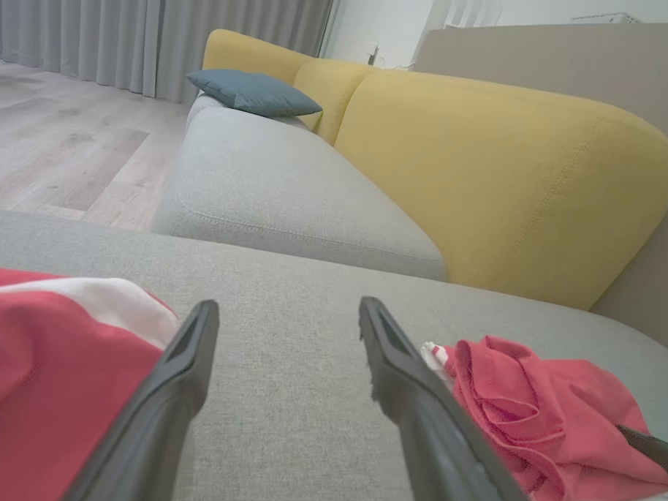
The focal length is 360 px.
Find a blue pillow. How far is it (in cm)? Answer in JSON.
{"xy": [252, 92], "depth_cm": 151.8}
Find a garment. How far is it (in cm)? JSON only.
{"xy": [547, 407], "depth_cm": 21.1}
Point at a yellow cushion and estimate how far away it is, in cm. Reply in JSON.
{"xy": [531, 174], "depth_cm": 60.9}
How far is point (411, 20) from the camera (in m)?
1.719
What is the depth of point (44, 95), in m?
2.275
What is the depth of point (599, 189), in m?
0.575
